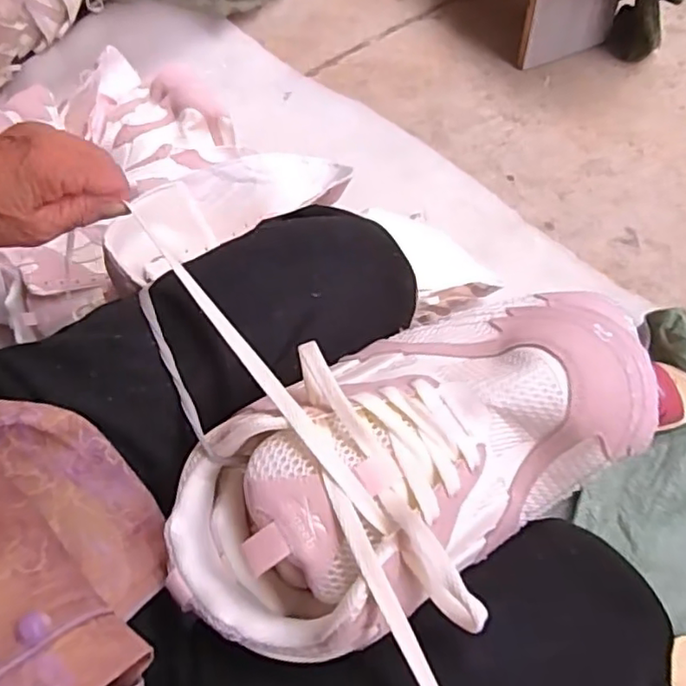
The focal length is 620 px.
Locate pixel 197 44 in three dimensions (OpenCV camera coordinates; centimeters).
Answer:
(-25.3, -51.4, 99.5)

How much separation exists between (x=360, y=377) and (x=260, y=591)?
121 mm

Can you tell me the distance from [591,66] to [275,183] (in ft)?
2.381

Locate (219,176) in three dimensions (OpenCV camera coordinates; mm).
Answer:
(-123, -166, 585)

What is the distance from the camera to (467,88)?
3.282 feet

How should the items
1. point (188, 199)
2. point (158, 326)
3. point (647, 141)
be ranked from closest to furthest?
point (158, 326) → point (188, 199) → point (647, 141)

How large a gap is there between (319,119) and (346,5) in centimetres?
28.2

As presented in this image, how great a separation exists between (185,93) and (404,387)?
2.063 ft

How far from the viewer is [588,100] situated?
1.006m

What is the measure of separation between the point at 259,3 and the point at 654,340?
834mm

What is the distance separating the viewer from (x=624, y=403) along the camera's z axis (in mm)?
309

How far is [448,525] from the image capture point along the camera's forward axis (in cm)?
29.8

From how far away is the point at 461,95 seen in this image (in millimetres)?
995

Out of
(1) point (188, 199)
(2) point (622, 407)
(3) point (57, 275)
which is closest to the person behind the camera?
(2) point (622, 407)

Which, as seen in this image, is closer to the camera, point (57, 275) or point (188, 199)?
point (188, 199)

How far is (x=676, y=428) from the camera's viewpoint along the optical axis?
80.0cm

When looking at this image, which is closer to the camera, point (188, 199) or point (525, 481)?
point (525, 481)

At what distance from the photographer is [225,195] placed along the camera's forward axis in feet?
1.949

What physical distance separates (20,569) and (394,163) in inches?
32.73

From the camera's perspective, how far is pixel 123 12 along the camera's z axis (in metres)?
0.974

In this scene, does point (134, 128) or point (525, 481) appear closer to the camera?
point (525, 481)

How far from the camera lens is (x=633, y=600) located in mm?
338

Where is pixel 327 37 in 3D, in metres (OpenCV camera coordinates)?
(-0.029, -0.543, 1.043)
